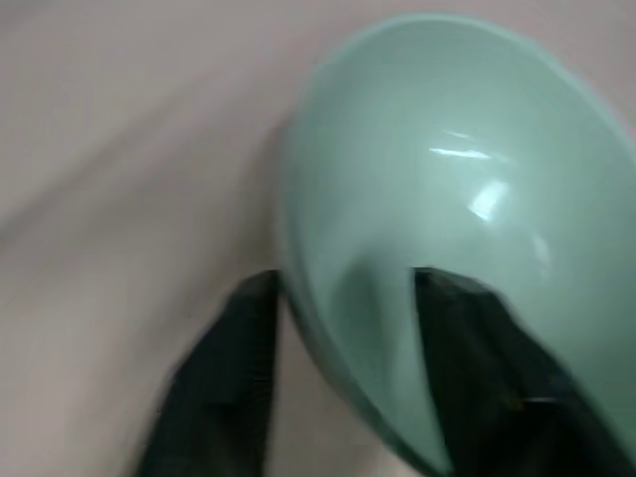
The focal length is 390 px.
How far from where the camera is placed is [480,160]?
0.148 meters

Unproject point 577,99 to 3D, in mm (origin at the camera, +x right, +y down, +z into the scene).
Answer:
(97, -51, 141)

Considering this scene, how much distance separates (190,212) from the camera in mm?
136

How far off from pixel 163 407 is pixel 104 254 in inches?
2.99

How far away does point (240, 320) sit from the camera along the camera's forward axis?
73mm

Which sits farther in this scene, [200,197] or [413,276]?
[200,197]

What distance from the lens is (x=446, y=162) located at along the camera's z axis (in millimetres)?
145

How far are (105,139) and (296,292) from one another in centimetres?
9.4

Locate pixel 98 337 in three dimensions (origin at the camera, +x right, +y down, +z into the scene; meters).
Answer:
(-0.062, 0.029, 0.113)

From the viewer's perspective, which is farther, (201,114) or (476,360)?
(201,114)

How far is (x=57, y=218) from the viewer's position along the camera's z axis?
0.122m

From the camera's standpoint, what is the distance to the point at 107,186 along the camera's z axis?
13.1cm

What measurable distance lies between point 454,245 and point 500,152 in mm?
42

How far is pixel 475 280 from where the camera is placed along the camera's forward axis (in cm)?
8.5

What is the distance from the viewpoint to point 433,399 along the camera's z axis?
0.084 meters

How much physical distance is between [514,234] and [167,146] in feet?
0.442

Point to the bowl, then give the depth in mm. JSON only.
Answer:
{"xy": [447, 198], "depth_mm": 145}
